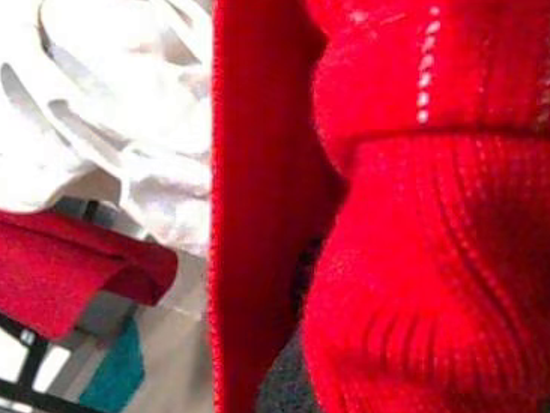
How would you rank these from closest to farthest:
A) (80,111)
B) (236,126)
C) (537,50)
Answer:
(537,50) < (236,126) < (80,111)

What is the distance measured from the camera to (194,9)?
13.82 inches

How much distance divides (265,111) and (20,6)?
434 millimetres

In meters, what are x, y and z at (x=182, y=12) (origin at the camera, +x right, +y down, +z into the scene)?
(-0.052, -0.110, 0.355)

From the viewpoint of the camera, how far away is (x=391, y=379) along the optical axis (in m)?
0.049

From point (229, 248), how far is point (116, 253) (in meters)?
0.513

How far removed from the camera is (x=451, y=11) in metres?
0.050

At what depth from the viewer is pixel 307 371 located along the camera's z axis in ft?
0.221

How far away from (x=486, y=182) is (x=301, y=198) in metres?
0.041

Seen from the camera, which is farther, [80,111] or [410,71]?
[80,111]

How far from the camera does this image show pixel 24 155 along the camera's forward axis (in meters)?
0.417

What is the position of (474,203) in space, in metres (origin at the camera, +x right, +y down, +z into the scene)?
(0.016, 0.000, 0.047)

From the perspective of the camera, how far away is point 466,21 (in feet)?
0.162

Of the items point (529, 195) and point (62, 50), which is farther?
point (62, 50)

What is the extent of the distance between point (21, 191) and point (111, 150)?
3.61 inches

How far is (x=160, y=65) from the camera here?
40.3 centimetres

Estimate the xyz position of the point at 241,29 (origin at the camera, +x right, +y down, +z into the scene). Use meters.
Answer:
(-0.004, -0.021, 0.073)

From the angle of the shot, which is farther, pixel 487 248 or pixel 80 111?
pixel 80 111

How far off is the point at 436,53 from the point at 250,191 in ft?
0.114

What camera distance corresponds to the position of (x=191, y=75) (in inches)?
15.92

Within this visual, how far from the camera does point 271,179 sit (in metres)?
0.081

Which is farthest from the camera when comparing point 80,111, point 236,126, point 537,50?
point 80,111
